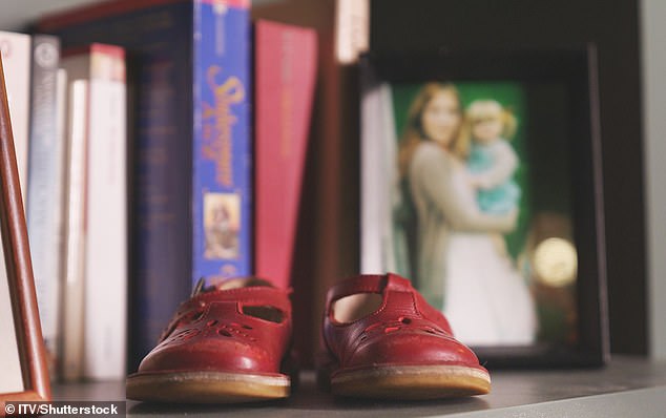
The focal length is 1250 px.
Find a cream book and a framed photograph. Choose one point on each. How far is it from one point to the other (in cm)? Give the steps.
Cream book: at (103, 208), depth ≈ 67.6 cm
Framed photograph: at (490, 197), depth ≈ 75.0 cm
Gap across the image ≈ 21.9 cm
Depth gap = 75.0 - 67.6 = 7.4 cm
Total distance = √(gap across the image² + depth gap²) = √(21.9² + 7.4²) = 23.1 cm
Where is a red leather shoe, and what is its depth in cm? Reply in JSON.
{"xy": [394, 343], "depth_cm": 54.8}
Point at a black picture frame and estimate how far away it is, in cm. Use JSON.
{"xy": [578, 176], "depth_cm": 74.8}
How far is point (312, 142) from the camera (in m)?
0.743
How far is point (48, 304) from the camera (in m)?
0.661
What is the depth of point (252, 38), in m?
0.717
